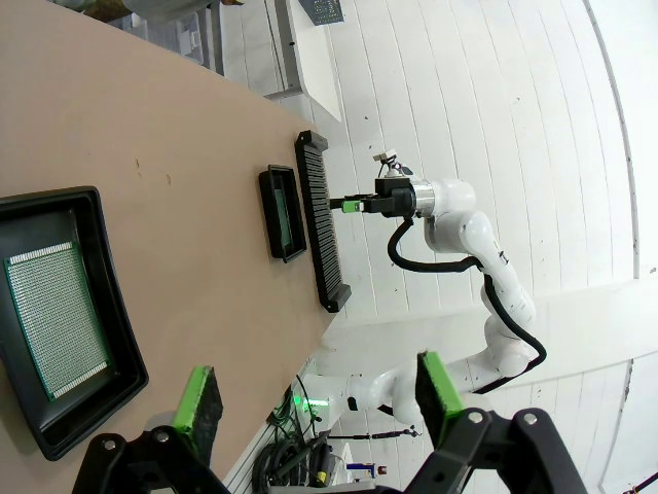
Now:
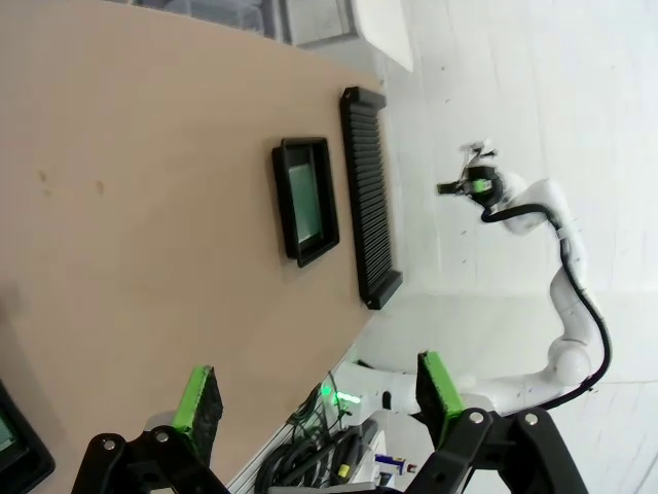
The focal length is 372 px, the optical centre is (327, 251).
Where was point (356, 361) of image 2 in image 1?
[316, 373]
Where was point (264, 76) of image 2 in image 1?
[250, 119]
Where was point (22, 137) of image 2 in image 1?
[124, 131]
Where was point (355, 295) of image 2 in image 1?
[317, 301]
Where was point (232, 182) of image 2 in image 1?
[238, 194]
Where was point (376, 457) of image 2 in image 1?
[347, 465]
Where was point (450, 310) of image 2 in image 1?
[390, 335]
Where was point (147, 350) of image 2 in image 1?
[195, 307]
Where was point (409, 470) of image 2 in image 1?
[380, 472]
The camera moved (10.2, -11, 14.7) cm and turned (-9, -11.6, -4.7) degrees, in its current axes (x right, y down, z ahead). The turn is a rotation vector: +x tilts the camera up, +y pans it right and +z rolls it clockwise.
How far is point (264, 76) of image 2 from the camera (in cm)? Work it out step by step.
Same point in image 1: (250, 119)
Lens distortion: too large to triangulate
Estimated depth ≈ 48.9 cm
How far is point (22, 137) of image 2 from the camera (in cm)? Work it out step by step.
Same point in image 1: (124, 131)
Lens distortion: too large to triangulate
Estimated depth ≈ 20.7 cm
